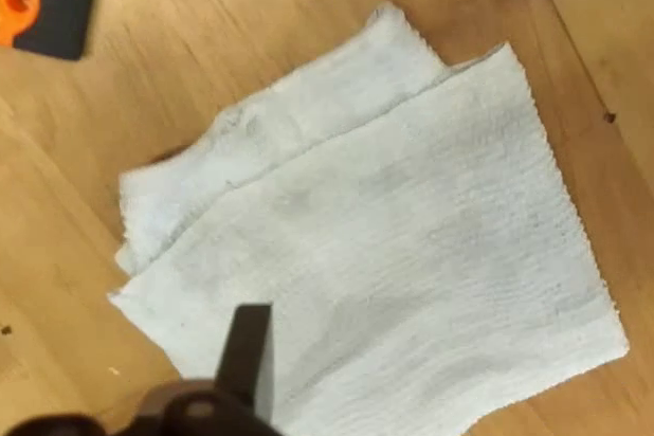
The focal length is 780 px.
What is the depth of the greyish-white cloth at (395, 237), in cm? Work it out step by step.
Actual span: about 20.9 cm
Edges: (169, 356), (551, 156)
Span in the image = sqrt((551 - 169)^2 + (356 - 156)^2) = 431 px
Depth = focal length * actual span / span in the image = 780 * 20.9 / 431 = 37.8 cm
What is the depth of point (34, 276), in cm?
37.9
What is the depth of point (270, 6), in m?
0.337
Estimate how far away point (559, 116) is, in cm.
35.8
